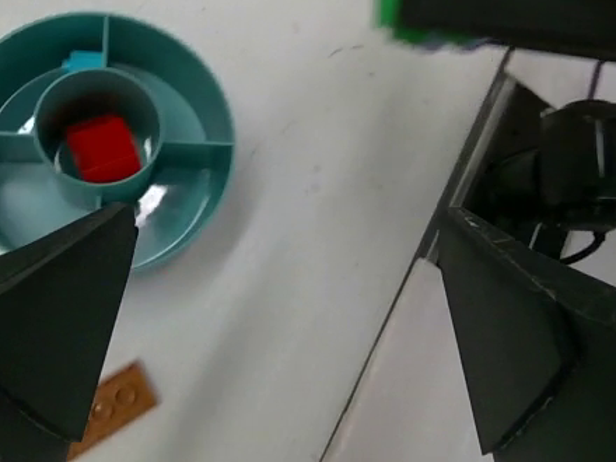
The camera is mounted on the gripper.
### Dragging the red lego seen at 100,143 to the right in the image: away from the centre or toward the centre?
Toward the centre.

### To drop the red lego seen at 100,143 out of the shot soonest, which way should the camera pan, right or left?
Right.

